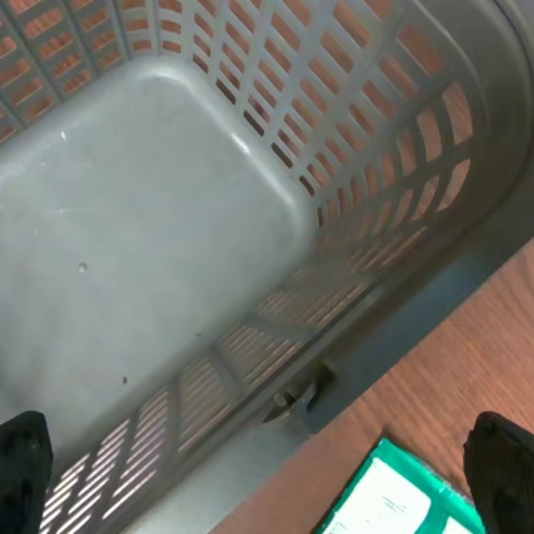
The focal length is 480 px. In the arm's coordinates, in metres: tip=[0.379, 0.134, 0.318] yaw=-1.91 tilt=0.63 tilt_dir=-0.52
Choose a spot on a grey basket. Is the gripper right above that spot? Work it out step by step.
Grey basket: pixel (113, 275)
Going straight down, the gripper lands at: (205, 368)
Offset right in the image ≈ -0.079 m
Offset up in the image ≈ 0.077 m
Image right, in the arm's axes = (cos(yaw), sin(yaw)) = (cos(-1.91), sin(-1.91)) = (-0.333, -0.943)
Image up, in the arm's axes = (-sin(yaw), cos(yaw)) = (0.943, -0.333)
Move = offset right × image right + offset up × image up = -0.079 × (-0.333, -0.943) + 0.077 × (0.943, -0.333) = (0.099, 0.049) m
Goal = tip + move = (0.379, 0.134) + (0.099, 0.049) = (0.478, 0.183) m
Distance to move = √(0.099² + 0.049²) = 0.110 m
Lined up (within 0.02 m)? 0.110 ≥ 0.02, so no
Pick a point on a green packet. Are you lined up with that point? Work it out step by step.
Green packet: pixel (396, 499)
Going straight down, the gripper lands at: (205, 368)
Offset right in the image ≈ 0.164 m
Offset up in the image ≈ -0.109 m
Image right, in the arm's axes = (cos(yaw), sin(yaw)) = (cos(-1.91), sin(-1.91)) = (-0.333, -0.943)
Image up, in the arm's axes = (-sin(yaw), cos(yaw)) = (0.943, -0.333)
Move = offset right × image right + offset up × image up = 0.164 × (-0.333, -0.943) + (-0.109) × (0.943, -0.333) = (-0.157, -0.118) m
Goal = tip + move = (0.379, 0.134) + (-0.157, -0.118) = (0.222, 0.016) m
Distance to move = √((-0.157)² + (-0.118)²) = 0.196 m
Lined up (within 0.02 m)? 0.196 ≥ 0.02, so no
